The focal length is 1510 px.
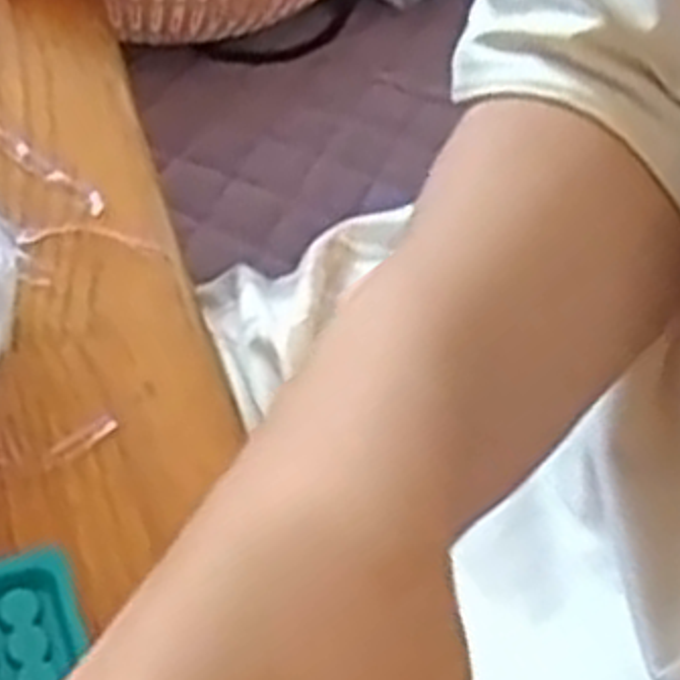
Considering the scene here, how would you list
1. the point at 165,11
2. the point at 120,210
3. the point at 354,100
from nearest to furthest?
the point at 120,210, the point at 165,11, the point at 354,100

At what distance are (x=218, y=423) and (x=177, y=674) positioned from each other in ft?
0.902

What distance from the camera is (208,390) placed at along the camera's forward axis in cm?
50.5

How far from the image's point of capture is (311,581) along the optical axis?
23.7 cm

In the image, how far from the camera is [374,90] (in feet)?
2.346

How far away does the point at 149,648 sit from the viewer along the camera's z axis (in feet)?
0.757

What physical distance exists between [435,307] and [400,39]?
474 mm

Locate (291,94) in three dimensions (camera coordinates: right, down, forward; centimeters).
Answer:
(-2.3, -11.7, 71.6)

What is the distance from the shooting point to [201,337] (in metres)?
0.514

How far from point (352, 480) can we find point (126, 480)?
0.240 m

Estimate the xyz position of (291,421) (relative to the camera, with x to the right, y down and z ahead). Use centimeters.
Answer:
(-0.9, 1.4, 26.5)

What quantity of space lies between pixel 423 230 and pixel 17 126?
10.40 inches

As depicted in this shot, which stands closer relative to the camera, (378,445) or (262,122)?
(378,445)

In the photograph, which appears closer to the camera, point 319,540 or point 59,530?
point 319,540

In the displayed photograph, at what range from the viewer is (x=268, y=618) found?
0.233m

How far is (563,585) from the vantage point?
41.3 centimetres

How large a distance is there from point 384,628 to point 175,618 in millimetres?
32

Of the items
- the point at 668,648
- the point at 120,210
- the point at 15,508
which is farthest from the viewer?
the point at 120,210

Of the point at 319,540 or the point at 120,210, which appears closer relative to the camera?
the point at 319,540

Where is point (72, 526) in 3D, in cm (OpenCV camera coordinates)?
(-8.3, 5.8, 46.7)

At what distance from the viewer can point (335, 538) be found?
24.2 centimetres

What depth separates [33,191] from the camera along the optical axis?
533mm

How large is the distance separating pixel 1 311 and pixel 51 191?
0.072 metres
